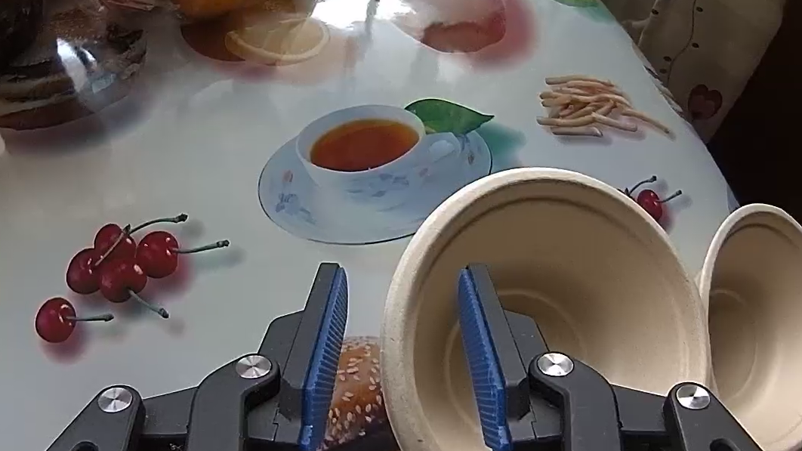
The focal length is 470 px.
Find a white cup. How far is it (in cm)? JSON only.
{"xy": [386, 186], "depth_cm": 20.4}
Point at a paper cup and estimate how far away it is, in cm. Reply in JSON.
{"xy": [763, 278], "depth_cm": 20.1}
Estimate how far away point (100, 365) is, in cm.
13.4
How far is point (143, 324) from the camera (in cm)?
14.7
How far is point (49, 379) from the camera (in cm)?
12.3
